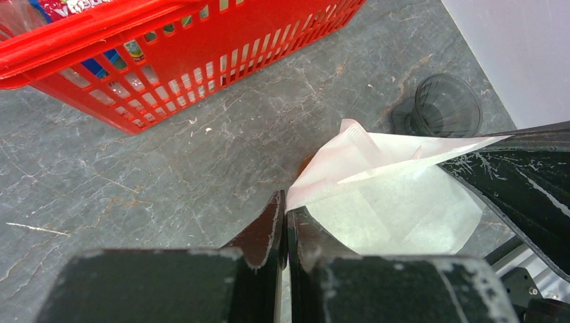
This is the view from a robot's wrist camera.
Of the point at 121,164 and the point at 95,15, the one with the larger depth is the point at 121,164.
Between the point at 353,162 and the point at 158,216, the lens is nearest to the point at 353,162.
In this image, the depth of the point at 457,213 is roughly 6.5 in.
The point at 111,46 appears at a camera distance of 7.2 in.
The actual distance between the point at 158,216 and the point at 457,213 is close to 13.2 in.
